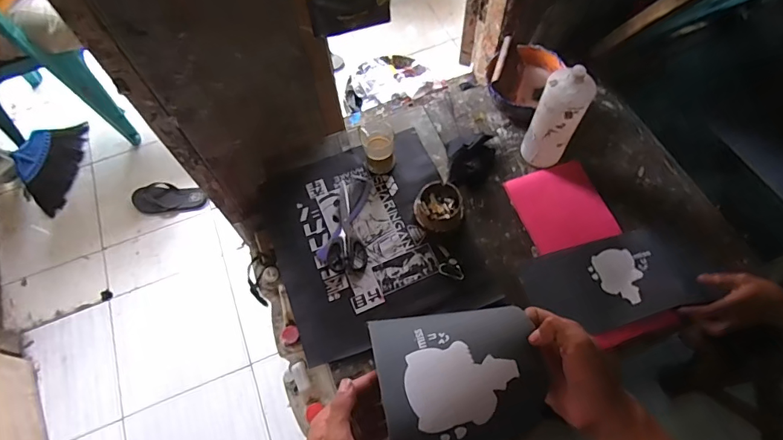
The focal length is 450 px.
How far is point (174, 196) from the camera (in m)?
1.688
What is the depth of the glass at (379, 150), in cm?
92.7
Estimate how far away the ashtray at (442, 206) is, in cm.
88.2
